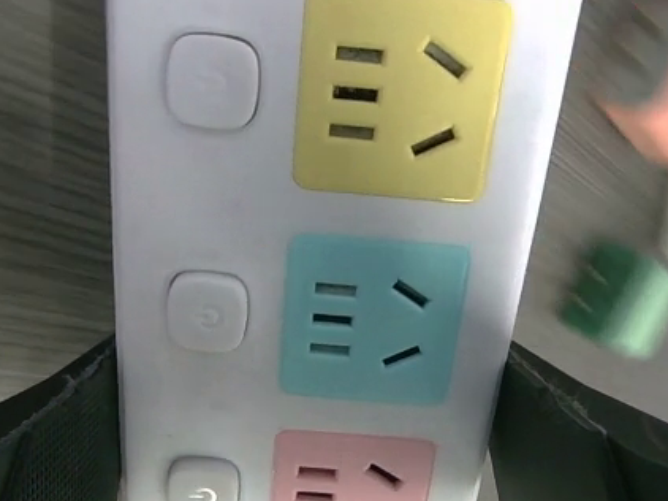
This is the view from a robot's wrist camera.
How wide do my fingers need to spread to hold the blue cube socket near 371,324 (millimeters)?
33
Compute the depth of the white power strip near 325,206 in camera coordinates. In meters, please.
0.110
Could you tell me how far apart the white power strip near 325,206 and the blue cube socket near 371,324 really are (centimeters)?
2.4
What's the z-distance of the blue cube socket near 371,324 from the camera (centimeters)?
11.8
